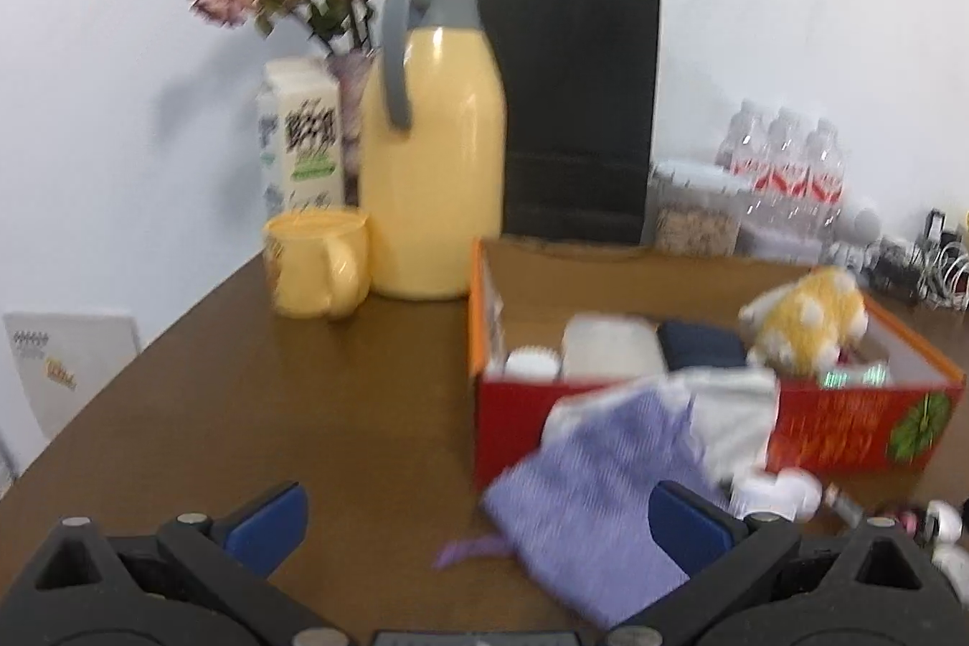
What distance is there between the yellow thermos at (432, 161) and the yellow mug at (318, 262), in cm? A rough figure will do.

~13 cm

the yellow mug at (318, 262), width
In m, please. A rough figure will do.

~0.09 m

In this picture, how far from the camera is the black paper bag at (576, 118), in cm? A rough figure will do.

~55 cm

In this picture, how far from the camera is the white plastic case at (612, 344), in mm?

~333 mm

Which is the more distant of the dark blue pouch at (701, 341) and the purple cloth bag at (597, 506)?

the dark blue pouch

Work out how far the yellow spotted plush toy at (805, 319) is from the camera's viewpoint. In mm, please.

~301 mm

